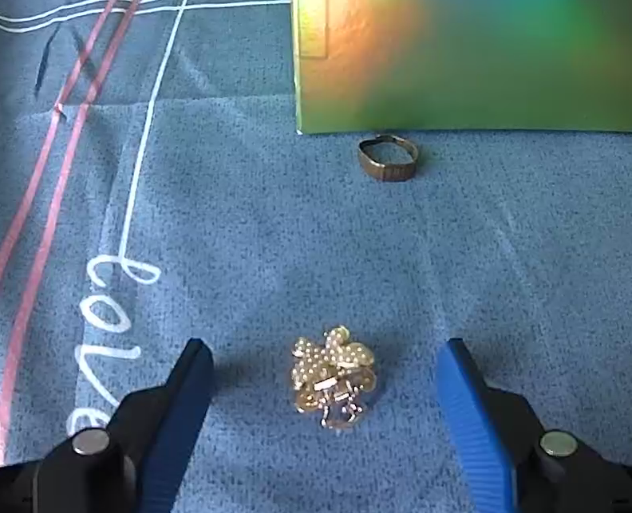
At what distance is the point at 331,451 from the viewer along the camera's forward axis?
0.382 feet

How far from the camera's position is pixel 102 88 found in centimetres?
19.4

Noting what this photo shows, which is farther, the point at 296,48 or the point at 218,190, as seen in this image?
the point at 218,190

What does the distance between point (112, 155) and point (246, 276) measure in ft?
0.251

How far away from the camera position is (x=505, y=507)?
2.60 inches

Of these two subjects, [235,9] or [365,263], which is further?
[235,9]

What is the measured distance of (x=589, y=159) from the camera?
168mm

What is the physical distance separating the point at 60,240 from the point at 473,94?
0.150 m

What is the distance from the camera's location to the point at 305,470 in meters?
0.114

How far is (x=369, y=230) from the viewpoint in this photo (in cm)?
15.2

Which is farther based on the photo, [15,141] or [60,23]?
[60,23]

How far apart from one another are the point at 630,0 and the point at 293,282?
14.3 centimetres

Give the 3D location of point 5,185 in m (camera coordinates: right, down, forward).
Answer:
(-0.122, -0.026, 0.163)

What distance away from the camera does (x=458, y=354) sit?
110mm

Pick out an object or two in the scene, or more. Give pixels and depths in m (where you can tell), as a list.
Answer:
- shiny green box [547,61]: 0.144 m
- dark band ring [389,158]
- gold brooch [333,384]: 0.120 m

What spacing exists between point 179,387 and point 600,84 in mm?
171

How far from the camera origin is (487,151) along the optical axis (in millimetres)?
170

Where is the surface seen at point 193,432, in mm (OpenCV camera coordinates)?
(-26, 38, 100)
